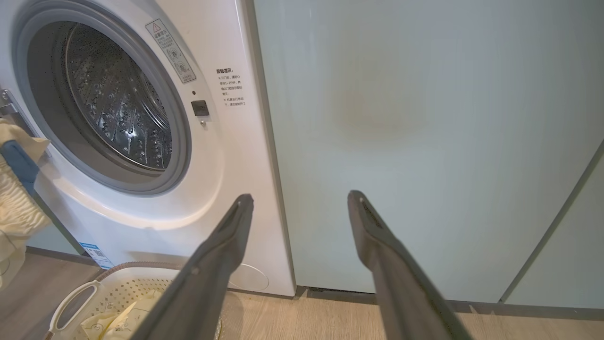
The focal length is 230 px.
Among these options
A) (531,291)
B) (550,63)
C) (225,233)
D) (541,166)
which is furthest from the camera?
(531,291)

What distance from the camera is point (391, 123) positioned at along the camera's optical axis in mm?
287

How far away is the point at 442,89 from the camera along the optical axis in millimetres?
258

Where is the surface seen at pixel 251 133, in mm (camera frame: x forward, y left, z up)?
(324, 69, 50)

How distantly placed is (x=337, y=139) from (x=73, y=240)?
0.79 m

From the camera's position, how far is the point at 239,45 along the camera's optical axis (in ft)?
0.87

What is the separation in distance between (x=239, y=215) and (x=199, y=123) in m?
0.30

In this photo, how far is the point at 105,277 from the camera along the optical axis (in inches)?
19.51

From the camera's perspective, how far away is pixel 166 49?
29.8cm

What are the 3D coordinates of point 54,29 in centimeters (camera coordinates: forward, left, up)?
(33.0, 38.2, 21.8)

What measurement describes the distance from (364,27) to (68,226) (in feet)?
2.59

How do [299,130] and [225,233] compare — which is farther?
[299,130]

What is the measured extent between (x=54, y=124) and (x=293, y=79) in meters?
0.48

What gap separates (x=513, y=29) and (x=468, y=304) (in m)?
0.57

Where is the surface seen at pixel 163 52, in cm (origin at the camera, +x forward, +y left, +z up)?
(30.0, 18.2, 15.5)

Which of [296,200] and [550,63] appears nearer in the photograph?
[550,63]

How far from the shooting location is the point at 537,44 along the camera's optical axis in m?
0.22

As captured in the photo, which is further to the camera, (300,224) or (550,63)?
(300,224)

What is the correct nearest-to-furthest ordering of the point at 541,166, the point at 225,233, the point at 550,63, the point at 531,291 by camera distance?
the point at 225,233
the point at 550,63
the point at 541,166
the point at 531,291

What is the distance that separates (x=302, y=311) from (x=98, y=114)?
2.065 feet

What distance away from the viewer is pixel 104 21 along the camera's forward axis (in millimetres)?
288

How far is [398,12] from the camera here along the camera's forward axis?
227 mm

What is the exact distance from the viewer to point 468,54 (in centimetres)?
23.7
